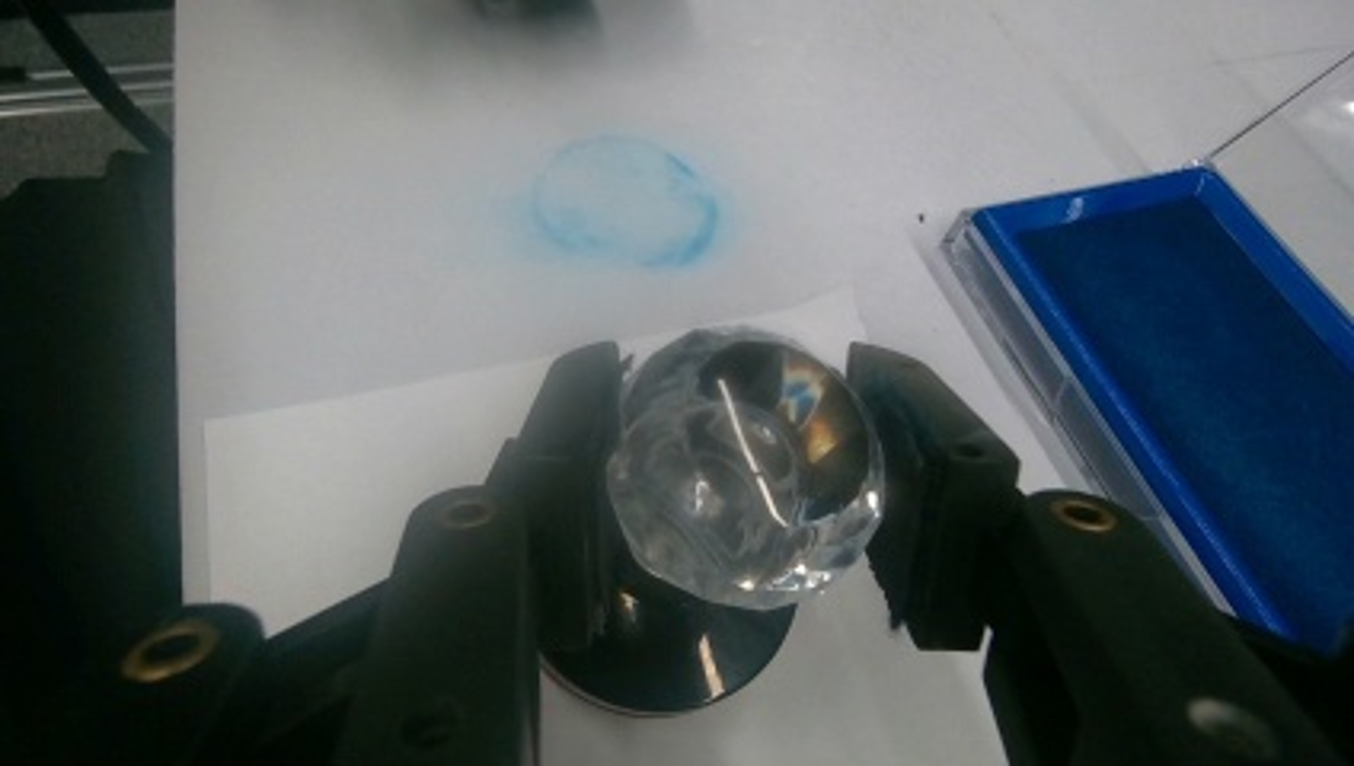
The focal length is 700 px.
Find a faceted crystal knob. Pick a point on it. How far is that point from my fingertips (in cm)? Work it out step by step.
Where the fingertips would meet: pixel (730, 423), depth ≈ 11.2 cm
Faceted crystal knob: pixel (745, 470), depth ≈ 8.7 cm
Forward = object depth − fingertip depth = 8.7 − 11.2 = -2.5 cm
Right of the fingertips ≈ 0.0 cm
Down from the fingertips ≈ 0.5 cm
Total distance = √(forward² + right² + down²) = √((-2.5)² + 0.0² + 0.5²) = 2.5 cm
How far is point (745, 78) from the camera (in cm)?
21.4
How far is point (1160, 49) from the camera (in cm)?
25.5
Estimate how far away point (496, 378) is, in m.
0.154
